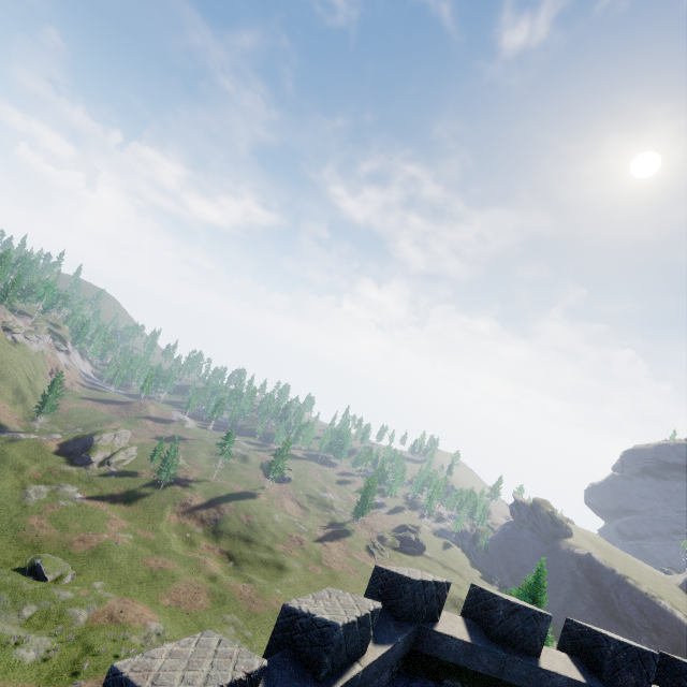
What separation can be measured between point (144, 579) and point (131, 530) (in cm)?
1342

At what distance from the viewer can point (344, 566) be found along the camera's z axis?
6538 cm

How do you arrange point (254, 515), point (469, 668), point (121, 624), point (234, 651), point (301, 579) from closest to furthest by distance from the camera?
point (234, 651) < point (469, 668) < point (121, 624) < point (301, 579) < point (254, 515)

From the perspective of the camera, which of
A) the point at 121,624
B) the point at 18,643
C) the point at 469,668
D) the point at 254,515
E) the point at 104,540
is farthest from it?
the point at 254,515

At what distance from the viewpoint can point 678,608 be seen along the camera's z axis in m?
67.4

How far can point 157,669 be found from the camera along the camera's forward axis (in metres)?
4.08

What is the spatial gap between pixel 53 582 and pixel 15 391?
59856 millimetres

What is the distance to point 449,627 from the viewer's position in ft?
26.9

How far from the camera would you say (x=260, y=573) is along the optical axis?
55656mm

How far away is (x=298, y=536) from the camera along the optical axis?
7019 centimetres

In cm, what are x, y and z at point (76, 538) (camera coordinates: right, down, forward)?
(-3594, 2625, 4628)

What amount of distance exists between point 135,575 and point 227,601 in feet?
39.3

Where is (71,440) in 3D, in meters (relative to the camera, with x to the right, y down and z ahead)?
(-54.07, 19.30, 68.25)

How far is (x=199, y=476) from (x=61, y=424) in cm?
3295

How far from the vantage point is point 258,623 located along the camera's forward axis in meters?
43.0

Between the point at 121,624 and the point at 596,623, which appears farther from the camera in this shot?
the point at 596,623

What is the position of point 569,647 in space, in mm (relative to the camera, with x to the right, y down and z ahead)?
(6208, 8361, 9438)

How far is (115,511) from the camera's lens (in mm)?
56781

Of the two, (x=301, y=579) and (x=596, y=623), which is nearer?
(x=301, y=579)

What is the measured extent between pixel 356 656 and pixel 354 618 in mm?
993

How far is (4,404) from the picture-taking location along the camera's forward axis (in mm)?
71125

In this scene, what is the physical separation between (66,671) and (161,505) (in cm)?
3984

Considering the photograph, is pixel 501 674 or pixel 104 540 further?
pixel 104 540
